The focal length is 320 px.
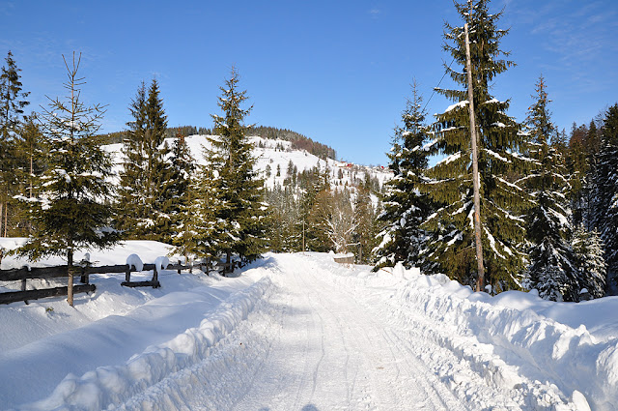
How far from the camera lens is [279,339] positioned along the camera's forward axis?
8352 mm

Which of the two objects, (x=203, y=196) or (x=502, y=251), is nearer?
(x=502, y=251)

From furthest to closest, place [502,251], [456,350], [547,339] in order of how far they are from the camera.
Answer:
[502,251] > [456,350] > [547,339]

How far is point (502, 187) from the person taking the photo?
13812mm

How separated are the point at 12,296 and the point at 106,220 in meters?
2.96

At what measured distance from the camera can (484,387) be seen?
5133 millimetres

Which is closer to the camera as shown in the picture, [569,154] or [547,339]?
[547,339]

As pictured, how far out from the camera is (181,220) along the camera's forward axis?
1017 inches

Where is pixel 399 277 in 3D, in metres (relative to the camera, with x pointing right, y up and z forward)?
(4.59, -3.63, 16.33)

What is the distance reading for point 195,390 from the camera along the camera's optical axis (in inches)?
199

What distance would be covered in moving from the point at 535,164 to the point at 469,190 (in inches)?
104

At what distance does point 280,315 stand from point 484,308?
20.9 ft

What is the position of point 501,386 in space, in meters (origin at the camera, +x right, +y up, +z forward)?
(2.98, -2.80, 4.98)

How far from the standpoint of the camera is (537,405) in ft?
14.1

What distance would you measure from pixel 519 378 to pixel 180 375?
5321 mm

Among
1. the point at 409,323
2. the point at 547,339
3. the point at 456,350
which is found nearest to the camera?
the point at 547,339

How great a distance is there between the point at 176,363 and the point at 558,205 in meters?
24.6

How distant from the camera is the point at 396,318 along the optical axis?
10164 millimetres

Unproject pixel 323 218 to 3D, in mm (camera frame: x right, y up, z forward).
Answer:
(2280, -1912, 48938)

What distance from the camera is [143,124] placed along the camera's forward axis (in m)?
28.3

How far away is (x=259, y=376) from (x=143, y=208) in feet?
82.7

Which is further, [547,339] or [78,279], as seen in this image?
[78,279]

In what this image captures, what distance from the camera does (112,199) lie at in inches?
401
